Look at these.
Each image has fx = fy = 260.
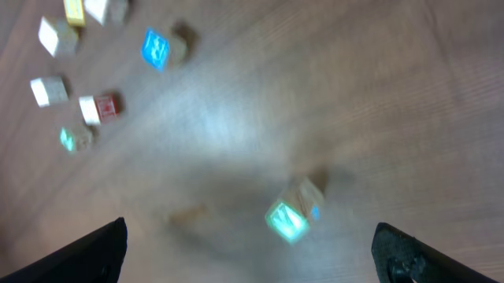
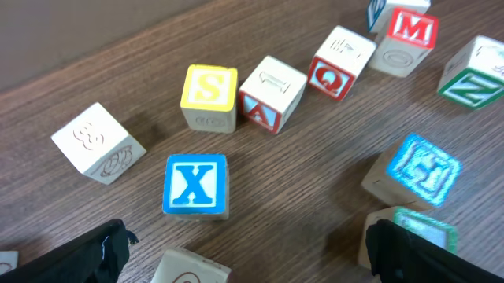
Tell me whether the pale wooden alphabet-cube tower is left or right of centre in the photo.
left

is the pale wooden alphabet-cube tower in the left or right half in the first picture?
left

